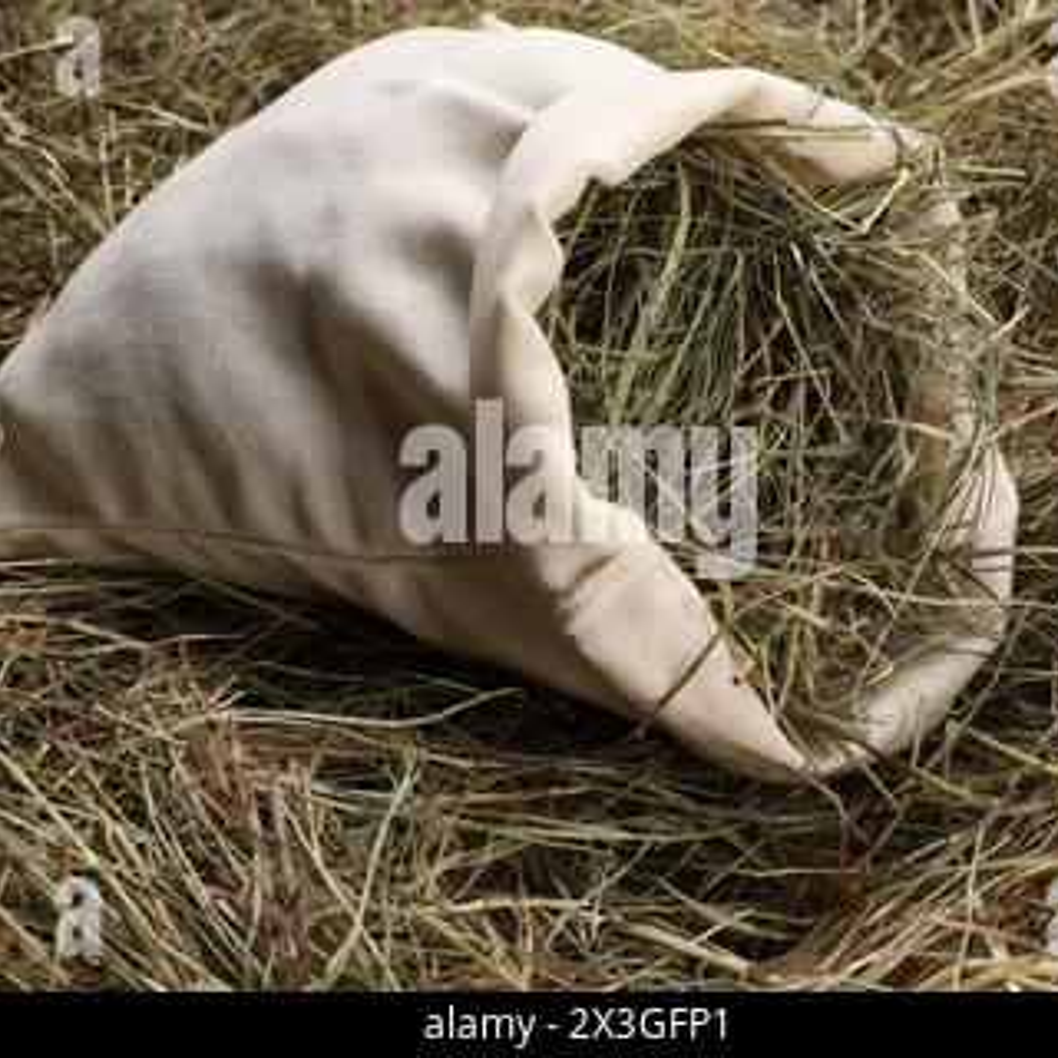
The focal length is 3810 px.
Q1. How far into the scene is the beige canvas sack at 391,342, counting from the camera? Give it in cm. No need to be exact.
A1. 110

